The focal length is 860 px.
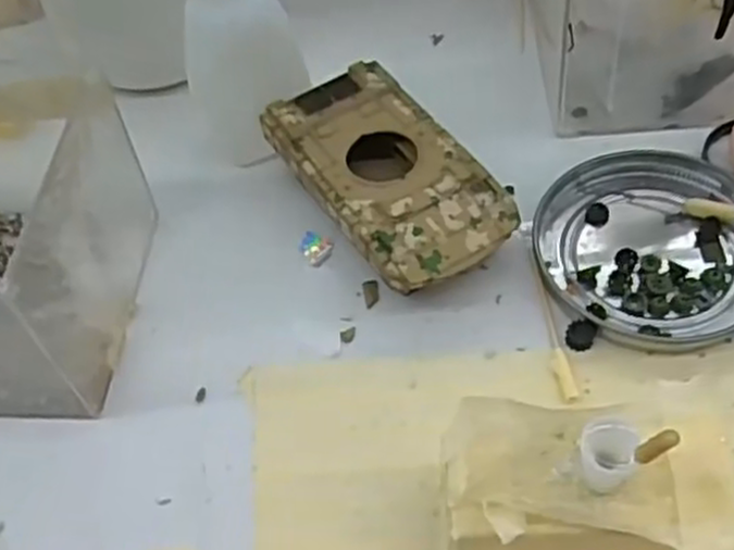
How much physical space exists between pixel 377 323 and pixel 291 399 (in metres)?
0.039

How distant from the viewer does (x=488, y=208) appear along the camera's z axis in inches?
11.04

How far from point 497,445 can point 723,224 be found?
0.129 m

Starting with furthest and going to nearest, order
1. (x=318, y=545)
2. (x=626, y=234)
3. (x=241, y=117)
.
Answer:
(x=626, y=234)
(x=241, y=117)
(x=318, y=545)

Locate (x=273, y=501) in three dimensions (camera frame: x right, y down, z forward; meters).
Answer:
(-0.027, 0.065, 0.250)

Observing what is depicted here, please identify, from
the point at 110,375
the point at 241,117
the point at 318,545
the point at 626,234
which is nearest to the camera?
the point at 318,545

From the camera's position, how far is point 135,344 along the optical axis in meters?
0.286

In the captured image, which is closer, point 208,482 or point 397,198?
point 208,482

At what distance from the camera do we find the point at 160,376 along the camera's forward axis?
10.96 inches

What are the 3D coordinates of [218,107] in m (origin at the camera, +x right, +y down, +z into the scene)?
(-0.054, -0.061, 0.316)

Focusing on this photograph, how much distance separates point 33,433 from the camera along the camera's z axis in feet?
0.883

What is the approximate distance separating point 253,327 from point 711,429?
147mm

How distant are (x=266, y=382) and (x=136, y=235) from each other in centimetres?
8.2

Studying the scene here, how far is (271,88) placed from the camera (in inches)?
12.36

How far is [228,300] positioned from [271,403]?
1.80 inches

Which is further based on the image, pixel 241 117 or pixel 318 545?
pixel 241 117

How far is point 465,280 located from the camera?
11.43 inches

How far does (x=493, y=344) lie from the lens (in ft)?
0.901

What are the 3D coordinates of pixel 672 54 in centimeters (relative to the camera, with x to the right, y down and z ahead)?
(11.8, -8.5, 32.8)

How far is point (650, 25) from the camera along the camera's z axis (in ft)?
1.083

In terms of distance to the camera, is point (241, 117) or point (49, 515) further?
point (241, 117)

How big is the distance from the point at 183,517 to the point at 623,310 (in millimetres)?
151

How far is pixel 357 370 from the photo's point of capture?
27.4cm
